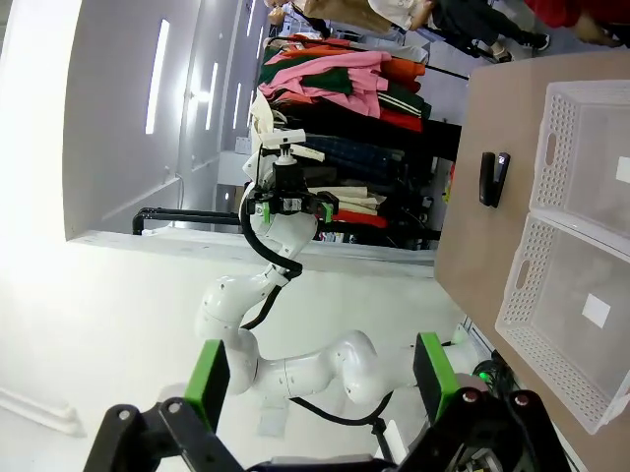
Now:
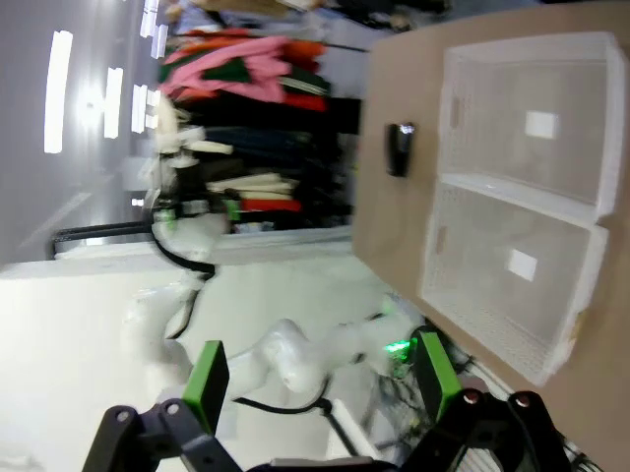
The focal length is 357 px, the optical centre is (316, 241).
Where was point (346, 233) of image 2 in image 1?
[428, 258]
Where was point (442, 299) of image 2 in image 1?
[514, 333]
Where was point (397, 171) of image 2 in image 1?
[487, 200]
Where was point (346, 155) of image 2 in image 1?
[437, 180]
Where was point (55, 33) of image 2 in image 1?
[162, 22]
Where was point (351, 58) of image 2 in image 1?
[451, 81]
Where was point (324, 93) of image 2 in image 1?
[422, 114]
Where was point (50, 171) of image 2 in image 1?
[142, 153]
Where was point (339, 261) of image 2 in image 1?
[416, 282]
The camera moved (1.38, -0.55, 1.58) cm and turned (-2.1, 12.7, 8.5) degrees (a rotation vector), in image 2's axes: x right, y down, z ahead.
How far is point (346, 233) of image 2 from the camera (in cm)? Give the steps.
Match in image 1: (428, 258)
Lens distortion: small
Corrected for the turn = (428, 258) rotated by (2.1, -12.7, -8.5) degrees = (346, 234)
Shift in y = 234 − 233 = 1 px, too small to triangulate
Depth by eye ≈ 244.2 cm
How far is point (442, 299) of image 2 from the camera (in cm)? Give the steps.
Match in image 1: (514, 333)
Lens distortion: too large to triangulate
Depth by eye ≈ 58.3 cm
